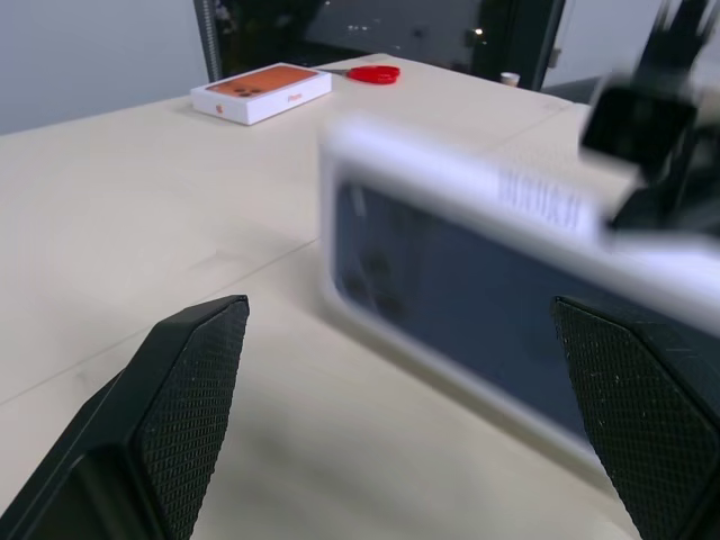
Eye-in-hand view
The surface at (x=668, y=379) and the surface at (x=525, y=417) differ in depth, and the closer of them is the surface at (x=668, y=379).
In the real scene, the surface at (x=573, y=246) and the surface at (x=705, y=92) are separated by 0.094 metres, point to point.
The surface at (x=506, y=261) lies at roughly 0.166 metres from the camera.
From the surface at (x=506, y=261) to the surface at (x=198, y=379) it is 0.126 metres.
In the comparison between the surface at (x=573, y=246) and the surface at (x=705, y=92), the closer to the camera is the surface at (x=573, y=246).
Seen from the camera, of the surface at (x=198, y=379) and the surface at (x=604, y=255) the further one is the surface at (x=604, y=255).
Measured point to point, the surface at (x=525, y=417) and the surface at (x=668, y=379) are 0.161 metres apart.
